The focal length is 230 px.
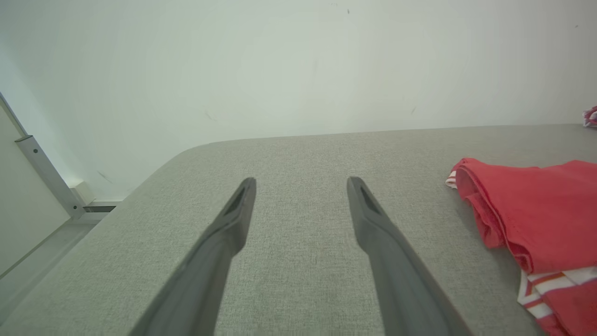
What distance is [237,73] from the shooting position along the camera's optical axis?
2.019 feet

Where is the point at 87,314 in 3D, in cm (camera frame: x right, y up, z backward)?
(-19.9, -13.0, -20.0)

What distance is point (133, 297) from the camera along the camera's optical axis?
0.212 meters

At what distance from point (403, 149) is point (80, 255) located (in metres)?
0.492

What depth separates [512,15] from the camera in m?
0.512

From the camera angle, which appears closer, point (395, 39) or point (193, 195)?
point (193, 195)

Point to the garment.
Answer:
[536,210]

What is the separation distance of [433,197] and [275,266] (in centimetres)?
20.6

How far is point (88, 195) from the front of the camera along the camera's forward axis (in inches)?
32.51

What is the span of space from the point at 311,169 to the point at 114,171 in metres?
0.813

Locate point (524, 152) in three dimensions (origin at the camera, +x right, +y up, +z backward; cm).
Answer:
(36.5, 4.1, -35.1)

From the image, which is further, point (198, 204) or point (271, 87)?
point (271, 87)

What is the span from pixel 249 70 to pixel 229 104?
0.377ft

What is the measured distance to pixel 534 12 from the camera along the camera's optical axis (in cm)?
50.6

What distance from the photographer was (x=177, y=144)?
728 millimetres

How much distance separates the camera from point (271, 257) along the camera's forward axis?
0.766 ft

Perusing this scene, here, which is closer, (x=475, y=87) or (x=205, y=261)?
(x=205, y=261)

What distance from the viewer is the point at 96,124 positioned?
70.6 cm
